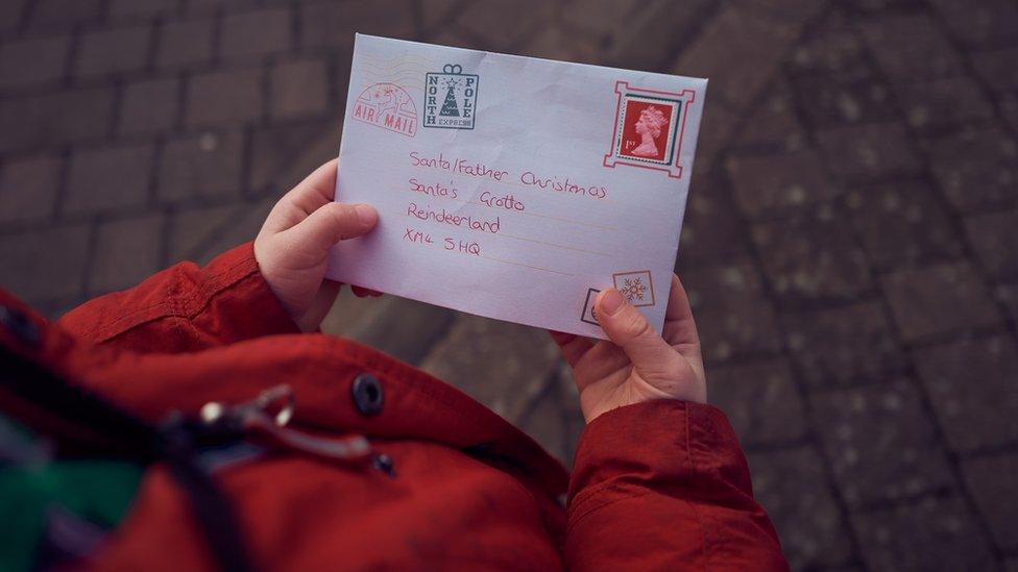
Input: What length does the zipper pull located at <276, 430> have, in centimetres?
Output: 5.8 centimetres
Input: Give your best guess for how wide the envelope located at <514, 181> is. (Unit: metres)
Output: 0.165 metres
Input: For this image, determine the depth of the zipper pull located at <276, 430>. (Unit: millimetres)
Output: 293 millimetres
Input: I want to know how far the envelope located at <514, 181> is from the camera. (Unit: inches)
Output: 16.7 inches
